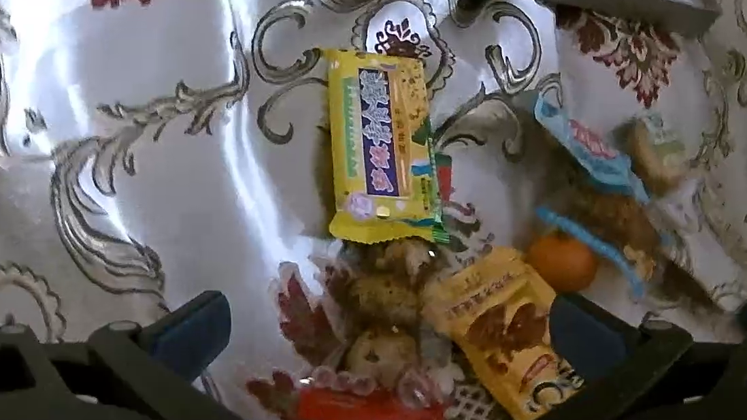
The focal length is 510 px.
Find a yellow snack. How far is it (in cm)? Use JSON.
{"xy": [384, 169], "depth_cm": 23.7}
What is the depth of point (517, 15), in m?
0.318
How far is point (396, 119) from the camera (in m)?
0.252
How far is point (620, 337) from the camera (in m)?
0.094
